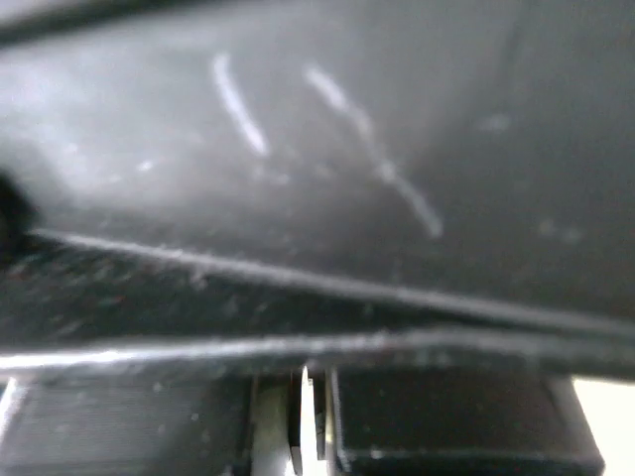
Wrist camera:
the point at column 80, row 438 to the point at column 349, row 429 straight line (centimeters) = 2
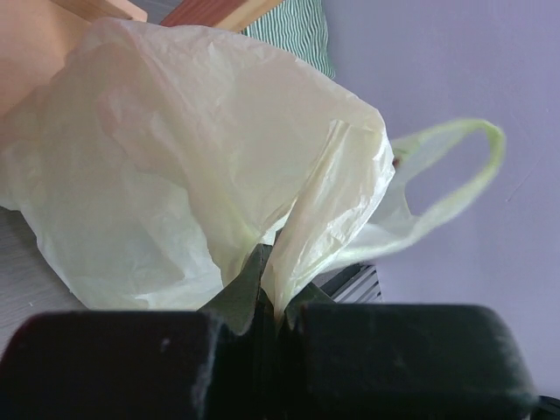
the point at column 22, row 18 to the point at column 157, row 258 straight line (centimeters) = 30
